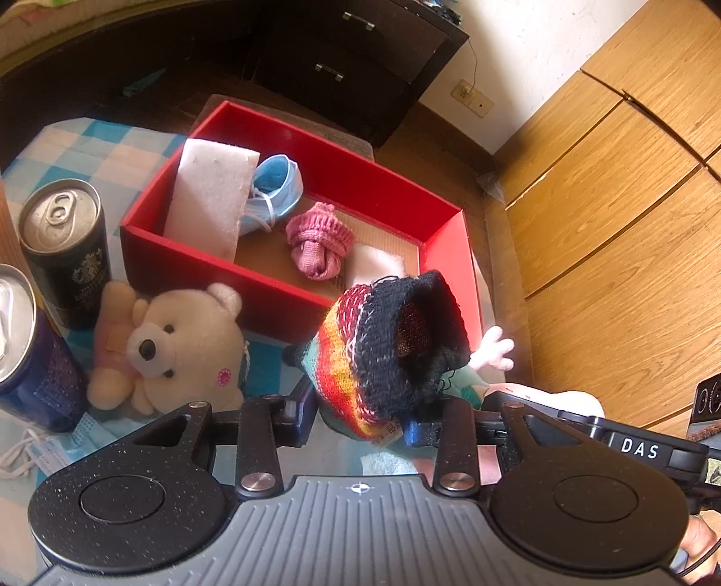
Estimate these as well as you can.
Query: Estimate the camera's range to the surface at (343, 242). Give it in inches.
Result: Approximately 10.9 in.
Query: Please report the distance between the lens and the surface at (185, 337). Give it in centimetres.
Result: 17.1 cm or so.
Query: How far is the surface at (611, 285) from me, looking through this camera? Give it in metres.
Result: That's 0.540 m.
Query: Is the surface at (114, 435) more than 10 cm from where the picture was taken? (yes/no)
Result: yes
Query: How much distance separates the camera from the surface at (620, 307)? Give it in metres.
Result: The depth is 0.499 m.
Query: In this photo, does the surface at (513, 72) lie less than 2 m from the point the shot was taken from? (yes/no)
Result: yes
